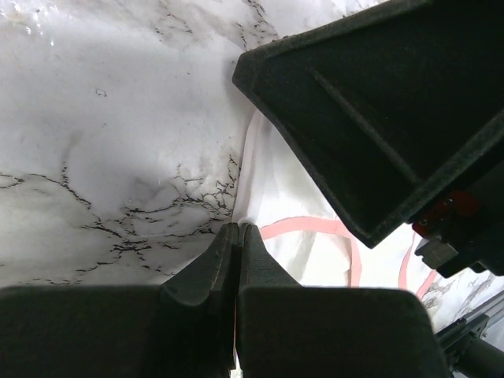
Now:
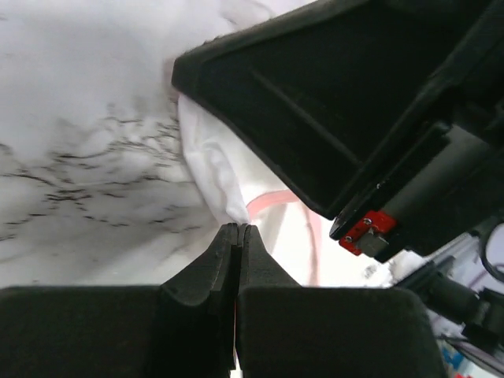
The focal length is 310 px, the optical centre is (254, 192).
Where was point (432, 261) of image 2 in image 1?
[464, 319]
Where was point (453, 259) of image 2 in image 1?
[487, 318]
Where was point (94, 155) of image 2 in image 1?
[158, 210]
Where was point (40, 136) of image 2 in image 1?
[117, 193]
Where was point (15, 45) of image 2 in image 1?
[111, 116]
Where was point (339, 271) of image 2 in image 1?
hidden
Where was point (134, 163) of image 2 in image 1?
[192, 217]
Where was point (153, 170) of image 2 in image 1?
[207, 224]
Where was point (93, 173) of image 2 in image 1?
[155, 226]
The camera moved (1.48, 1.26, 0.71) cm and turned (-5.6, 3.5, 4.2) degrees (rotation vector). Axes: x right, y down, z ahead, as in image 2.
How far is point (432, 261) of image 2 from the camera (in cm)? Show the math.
Match in image 1: (464, 319)
Lens distortion: small
Without the rotation = (464, 319) rotated by (5.6, -3.5, -4.2) degrees = (438, 267)
Parallax in x = 438 - 432 = 6 px, too small to triangulate
Estimated depth: about 51.5 cm
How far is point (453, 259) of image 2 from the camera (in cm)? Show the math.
Match in image 1: (487, 318)
Lens distortion: small
Without the rotation = (487, 318) rotated by (5.6, -3.5, -4.2) degrees = (459, 264)
Parallax in x = 459 - 453 = 6 px, too small to triangulate
Estimated depth: about 58.5 cm
